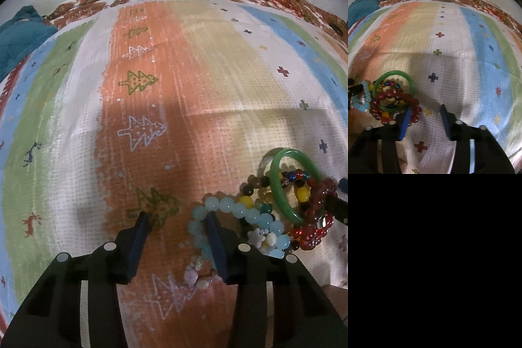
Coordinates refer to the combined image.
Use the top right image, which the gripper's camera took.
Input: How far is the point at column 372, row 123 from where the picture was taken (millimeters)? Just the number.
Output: 105
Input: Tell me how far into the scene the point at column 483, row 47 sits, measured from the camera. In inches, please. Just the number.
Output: 6.5
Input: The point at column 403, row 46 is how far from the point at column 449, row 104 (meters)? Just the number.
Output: 0.151
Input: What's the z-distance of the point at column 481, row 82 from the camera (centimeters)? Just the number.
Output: 13.6
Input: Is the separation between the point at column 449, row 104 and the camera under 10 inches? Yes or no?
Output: yes
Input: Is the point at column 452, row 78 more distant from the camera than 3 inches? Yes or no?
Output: yes
